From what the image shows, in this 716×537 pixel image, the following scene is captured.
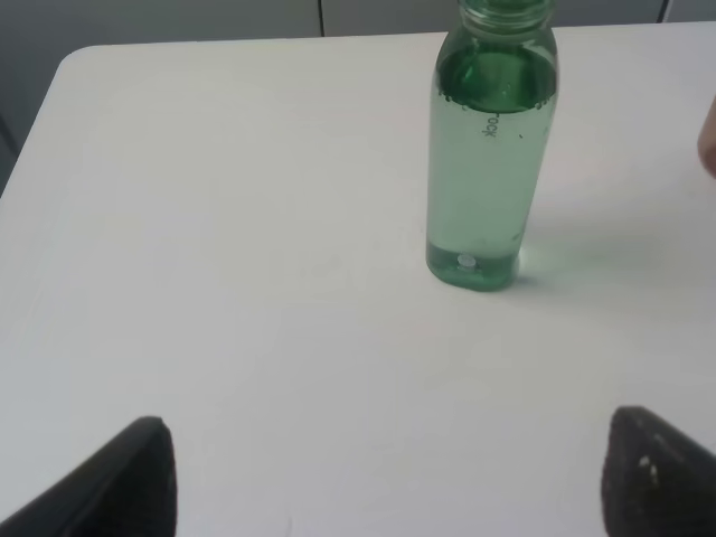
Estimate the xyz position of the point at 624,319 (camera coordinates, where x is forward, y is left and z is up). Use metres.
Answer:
(0.444, -0.174, -0.035)

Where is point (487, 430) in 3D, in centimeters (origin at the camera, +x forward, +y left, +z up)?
(39.7, -7.6, -9.6)

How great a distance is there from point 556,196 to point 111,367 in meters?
0.339

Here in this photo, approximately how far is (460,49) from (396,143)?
22.8 centimetres

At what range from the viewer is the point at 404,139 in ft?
1.855

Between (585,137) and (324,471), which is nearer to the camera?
(324,471)

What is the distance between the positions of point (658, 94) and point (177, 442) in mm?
482

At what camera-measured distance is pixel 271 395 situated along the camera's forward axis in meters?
0.416

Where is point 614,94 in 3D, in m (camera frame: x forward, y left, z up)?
(0.595, -0.223, 0.147)

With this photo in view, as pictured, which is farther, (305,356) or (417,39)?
(417,39)

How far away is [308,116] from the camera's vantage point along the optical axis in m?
0.588

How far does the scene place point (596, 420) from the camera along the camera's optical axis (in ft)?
1.311

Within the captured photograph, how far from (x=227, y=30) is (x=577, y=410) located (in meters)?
0.576

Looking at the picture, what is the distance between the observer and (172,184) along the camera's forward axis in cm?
53.9

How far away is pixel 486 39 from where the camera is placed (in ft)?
1.060

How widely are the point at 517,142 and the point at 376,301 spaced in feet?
0.501

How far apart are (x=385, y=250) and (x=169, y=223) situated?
0.164 meters

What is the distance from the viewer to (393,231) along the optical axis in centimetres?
50.0

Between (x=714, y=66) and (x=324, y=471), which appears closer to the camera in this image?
(x=324, y=471)

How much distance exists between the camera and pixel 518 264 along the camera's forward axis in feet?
1.537

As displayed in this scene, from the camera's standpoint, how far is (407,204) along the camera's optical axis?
518 millimetres
